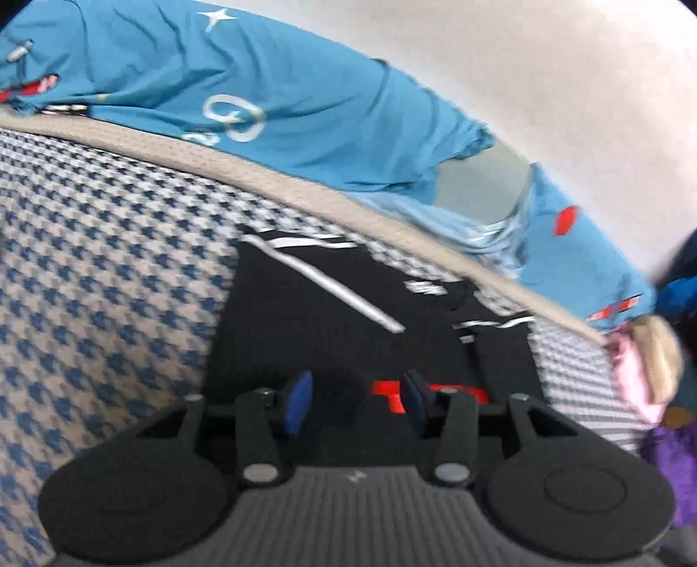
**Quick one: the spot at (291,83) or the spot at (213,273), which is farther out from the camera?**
Of the spot at (213,273) and the spot at (291,83), the one sitting further away is the spot at (291,83).

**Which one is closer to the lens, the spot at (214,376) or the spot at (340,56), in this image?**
Looking at the spot at (214,376) and the spot at (340,56), what sits nearer the lens is the spot at (214,376).

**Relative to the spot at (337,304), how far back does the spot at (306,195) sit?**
The difference in camera distance, the spot at (306,195) minus the spot at (337,304), is 74 mm.

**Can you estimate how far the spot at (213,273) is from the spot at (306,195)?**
The spot at (306,195) and the spot at (213,273) are 144 mm apart.

